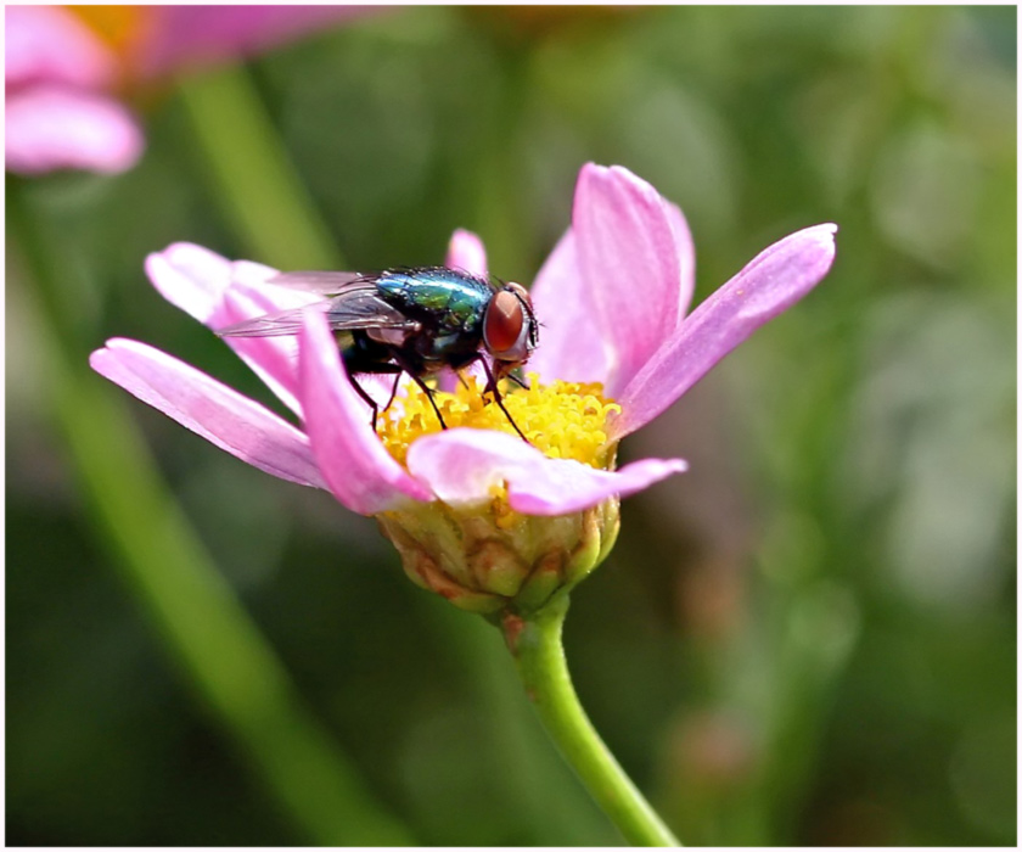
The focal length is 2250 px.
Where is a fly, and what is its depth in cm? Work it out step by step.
Location: (414, 325)
Edges: (219, 330), (538, 337)
Span in pixels = sqrt((538 - 219)^2 + (337 - 330)^2) = 319 px
True span ≈ 1.0 cm
Distance from the camera = focal length * true span / span in pixels = 2250 * 1.0 / 319 = 7.1 cm
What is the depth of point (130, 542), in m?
0.096
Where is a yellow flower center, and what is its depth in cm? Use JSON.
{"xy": [529, 409], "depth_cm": 7.2}
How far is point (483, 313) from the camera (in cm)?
7.2
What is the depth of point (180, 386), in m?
0.066
